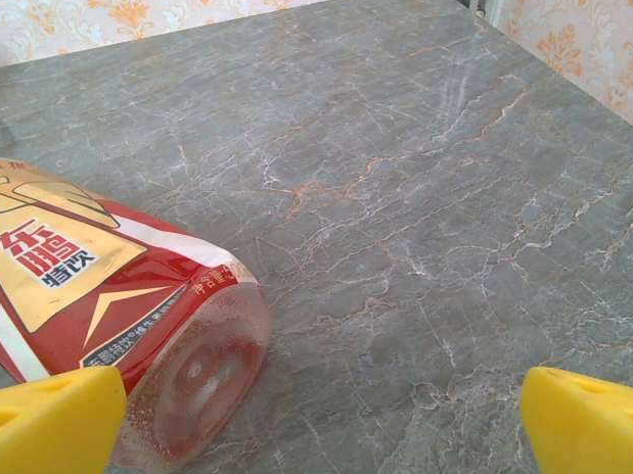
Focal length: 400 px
In this image, the depth of the amber bottle near (114, 289) is roughly 4.8 inches.
As far as I can tell, pixel (64, 59) is 14.5 inches from the camera.
The distance separating pixel (499, 169) and the amber bottle near (114, 289) is roughly 8.0 inches.
For pixel (499, 169) versus pixel (357, 351), closer to the camera is pixel (357, 351).
From the lens, pixel (17, 182) is about 6.2 inches away.
The depth of pixel (514, 103) is 10.4 inches.
